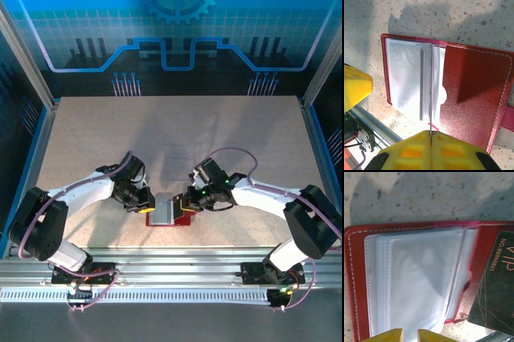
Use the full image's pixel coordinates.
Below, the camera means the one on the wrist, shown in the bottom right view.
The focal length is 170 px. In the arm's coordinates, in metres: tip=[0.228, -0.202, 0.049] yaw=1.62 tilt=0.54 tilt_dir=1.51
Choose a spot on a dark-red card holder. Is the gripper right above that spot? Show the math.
Dark-red card holder: at (353, 281)
Where the gripper would land: (389, 308)
Error right in the picture ≈ -0.018 m
Error up in the picture ≈ 0.026 m
Picture right, in the arm's axes = (cos(yaw), sin(yaw)) = (cos(1.62), sin(1.62)) = (-0.049, 0.999)
Picture up, in the arm's axes = (-sin(yaw), cos(yaw)) = (-0.999, -0.049)
Move = error right × picture right + error up × picture up = -0.018 × (-0.049, 0.999) + 0.026 × (-0.999, -0.049) = (-0.025, -0.019) m
Target = tip + move = (0.228, -0.202) + (-0.025, -0.019) = (0.203, -0.221) m
Distance to move = √((-0.025)² + (-0.019)²) = 0.031 m
Lined up (within 0.02 m)? 0.031 ≥ 0.02, so no
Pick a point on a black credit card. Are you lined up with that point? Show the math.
Black credit card: at (511, 289)
Where the gripper would land: (389, 308)
Error right in the picture ≈ 0.087 m
Error up in the picture ≈ 0.004 m
Picture right, in the arm's axes = (cos(yaw), sin(yaw)) = (cos(1.62), sin(1.62)) = (-0.049, 0.999)
Picture up, in the arm's axes = (-sin(yaw), cos(yaw)) = (-0.999, -0.049)
Move = error right × picture right + error up × picture up = 0.087 × (-0.049, 0.999) + 0.004 × (-0.999, -0.049) = (-0.008, 0.087) m
Target = tip + move = (0.228, -0.202) + (-0.008, 0.087) = (0.220, -0.115) m
Distance to move = √((-0.008)² + 0.087²) = 0.087 m
Lined up (within 0.02 m)? 0.087 ≥ 0.02, so no
